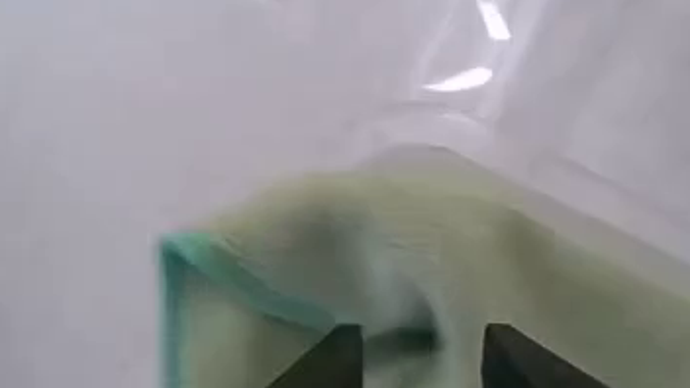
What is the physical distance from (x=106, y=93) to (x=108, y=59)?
0.66 inches

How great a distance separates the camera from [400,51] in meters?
0.317

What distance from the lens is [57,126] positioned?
0.323 meters

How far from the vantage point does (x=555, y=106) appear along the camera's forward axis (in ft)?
1.010

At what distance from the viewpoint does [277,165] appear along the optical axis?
31.3 centimetres

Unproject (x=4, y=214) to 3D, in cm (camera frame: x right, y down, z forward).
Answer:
(-16.8, 1.1, 32.0)

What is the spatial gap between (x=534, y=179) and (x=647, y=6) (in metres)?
0.102

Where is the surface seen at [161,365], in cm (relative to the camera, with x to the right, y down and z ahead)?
(-8.8, 8.3, 30.5)

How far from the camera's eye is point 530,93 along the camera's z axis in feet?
1.015

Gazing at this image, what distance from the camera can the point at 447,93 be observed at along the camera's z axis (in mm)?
312

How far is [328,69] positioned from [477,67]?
0.239ft

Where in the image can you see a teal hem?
[257,291]

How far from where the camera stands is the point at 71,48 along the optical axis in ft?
1.076

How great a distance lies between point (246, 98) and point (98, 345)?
14.0 cm

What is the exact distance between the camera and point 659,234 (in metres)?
0.296
